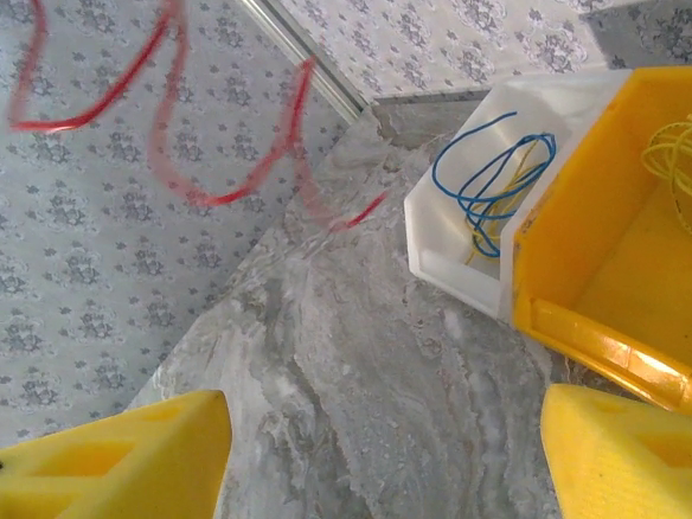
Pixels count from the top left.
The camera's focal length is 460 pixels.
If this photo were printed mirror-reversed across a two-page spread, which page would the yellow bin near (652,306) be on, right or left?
left
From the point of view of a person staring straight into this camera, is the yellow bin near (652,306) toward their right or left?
left
